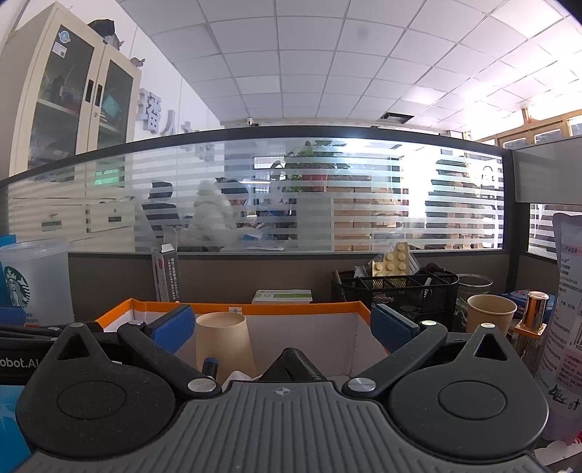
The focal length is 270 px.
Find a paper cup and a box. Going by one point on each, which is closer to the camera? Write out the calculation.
Paper cup: at (223, 339), depth ≈ 24.4 cm
Box: at (291, 296), depth ≈ 43.2 cm
Depths: 24.4 < 43.2
Closer to the camera: paper cup
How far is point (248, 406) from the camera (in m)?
0.05
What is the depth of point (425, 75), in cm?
260.5
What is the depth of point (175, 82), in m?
2.59
